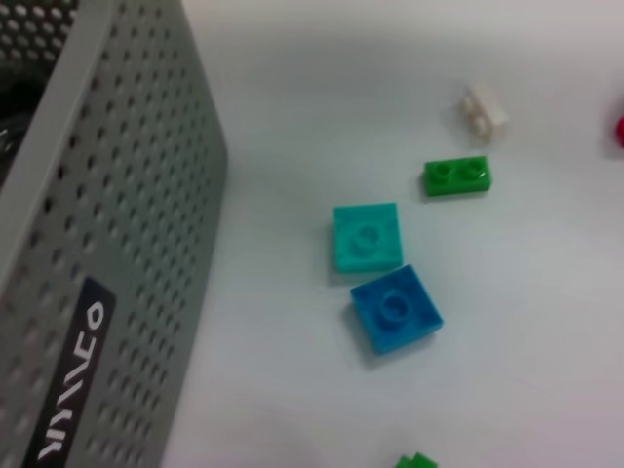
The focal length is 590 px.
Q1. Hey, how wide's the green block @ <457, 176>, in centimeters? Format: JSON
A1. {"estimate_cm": 1.8}

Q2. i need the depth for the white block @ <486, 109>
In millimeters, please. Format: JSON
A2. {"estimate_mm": 317}

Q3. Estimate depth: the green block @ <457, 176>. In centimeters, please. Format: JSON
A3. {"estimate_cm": 30.0}

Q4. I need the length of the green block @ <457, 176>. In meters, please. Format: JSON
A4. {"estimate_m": 0.033}

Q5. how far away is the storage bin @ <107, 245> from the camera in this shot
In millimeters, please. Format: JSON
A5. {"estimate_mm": 185}

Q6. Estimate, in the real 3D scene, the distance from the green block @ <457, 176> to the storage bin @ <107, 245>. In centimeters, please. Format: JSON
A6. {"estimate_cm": 18.3}

